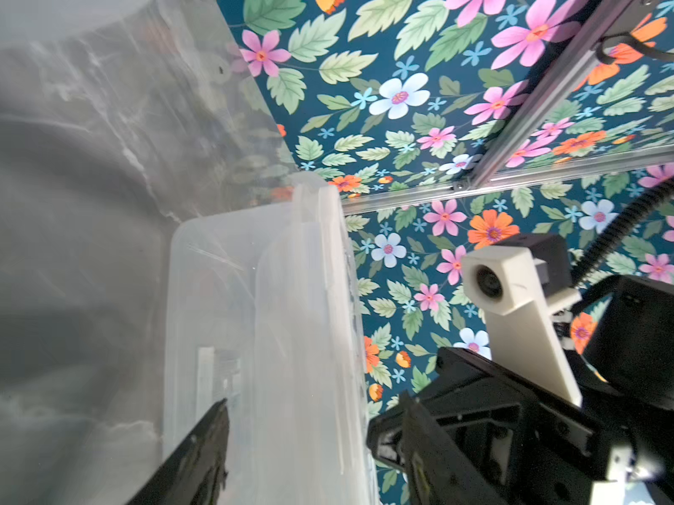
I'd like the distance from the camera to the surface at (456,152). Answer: 23.5 in
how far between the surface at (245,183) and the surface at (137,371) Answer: 6.4 in
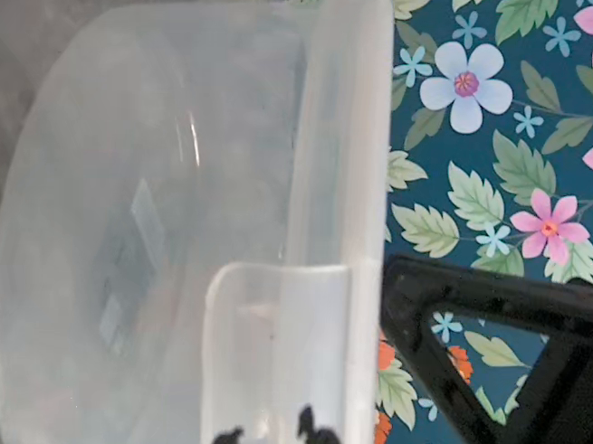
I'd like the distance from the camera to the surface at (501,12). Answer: 23.2 in
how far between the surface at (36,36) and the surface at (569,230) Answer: 22.5 in
